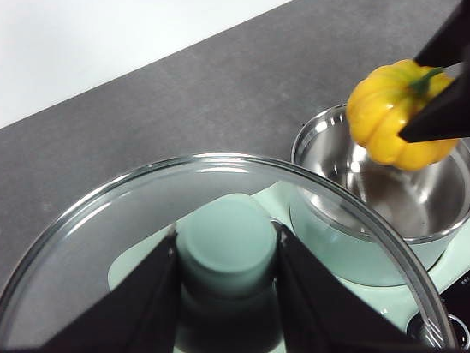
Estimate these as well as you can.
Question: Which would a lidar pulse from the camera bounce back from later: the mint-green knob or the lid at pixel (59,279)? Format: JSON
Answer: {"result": "the lid"}

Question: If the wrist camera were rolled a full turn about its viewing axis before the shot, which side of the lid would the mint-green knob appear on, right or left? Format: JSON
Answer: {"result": "right"}

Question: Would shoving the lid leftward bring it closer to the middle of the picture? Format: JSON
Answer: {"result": "no"}

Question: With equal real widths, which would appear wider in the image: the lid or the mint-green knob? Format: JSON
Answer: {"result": "the mint-green knob"}

